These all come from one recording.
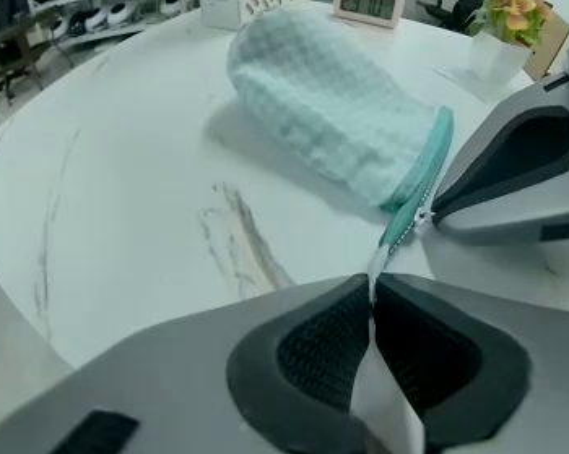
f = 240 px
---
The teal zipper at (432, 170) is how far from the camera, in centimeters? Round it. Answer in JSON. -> {"value_cm": 14}
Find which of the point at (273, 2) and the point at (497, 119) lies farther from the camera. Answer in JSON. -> {"value": "point at (273, 2)"}
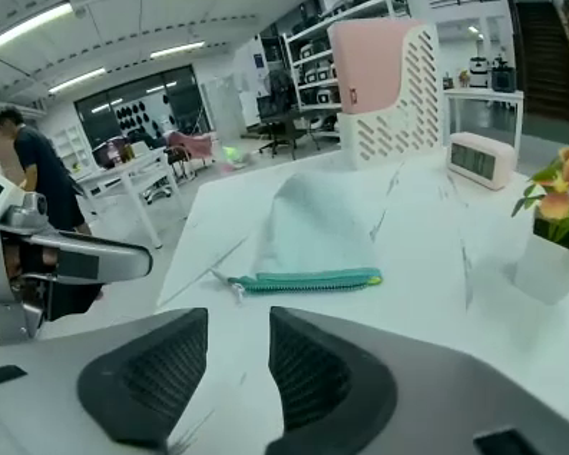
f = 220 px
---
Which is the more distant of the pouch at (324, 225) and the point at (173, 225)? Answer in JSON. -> {"value": "point at (173, 225)"}
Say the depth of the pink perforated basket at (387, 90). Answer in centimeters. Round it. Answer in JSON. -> {"value_cm": 40}
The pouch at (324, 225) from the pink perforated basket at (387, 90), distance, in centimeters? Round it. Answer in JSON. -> {"value_cm": 35}
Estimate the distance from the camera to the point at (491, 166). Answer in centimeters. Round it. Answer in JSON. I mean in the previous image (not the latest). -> {"value_cm": 10}
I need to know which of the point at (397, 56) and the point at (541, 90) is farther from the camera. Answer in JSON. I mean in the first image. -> {"value": "point at (397, 56)"}
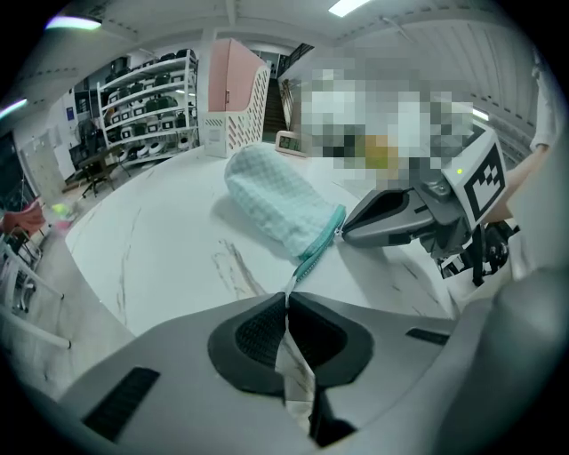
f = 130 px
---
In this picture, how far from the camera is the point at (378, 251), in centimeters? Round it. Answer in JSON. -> {"value_cm": 17}
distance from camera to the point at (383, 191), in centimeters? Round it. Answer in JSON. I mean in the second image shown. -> {"value_cm": 39}
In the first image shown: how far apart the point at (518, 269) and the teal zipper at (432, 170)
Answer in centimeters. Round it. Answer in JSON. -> {"value_cm": 8}
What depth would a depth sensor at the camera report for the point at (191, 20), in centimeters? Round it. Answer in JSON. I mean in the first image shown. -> {"value_cm": 35}
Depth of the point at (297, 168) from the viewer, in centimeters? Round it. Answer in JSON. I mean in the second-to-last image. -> {"value_cm": 57}
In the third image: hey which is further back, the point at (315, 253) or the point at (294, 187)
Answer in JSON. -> {"value": "point at (294, 187)"}
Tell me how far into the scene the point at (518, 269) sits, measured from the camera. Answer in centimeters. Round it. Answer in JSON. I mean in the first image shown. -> {"value_cm": 11}
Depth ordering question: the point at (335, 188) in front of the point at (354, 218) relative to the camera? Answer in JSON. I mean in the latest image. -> {"value": false}
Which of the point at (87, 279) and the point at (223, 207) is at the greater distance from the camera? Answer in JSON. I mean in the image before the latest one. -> {"value": "point at (223, 207)"}
